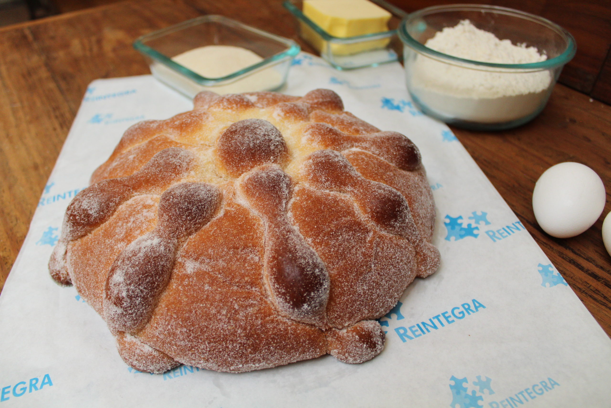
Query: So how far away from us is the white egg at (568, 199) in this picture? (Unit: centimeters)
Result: 37.0cm.
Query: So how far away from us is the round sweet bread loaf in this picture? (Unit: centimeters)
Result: 31.6cm.
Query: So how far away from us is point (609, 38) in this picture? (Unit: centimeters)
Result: 46.8cm.
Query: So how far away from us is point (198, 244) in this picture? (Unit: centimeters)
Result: 31.4cm.
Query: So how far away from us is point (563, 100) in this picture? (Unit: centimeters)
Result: 51.2cm.
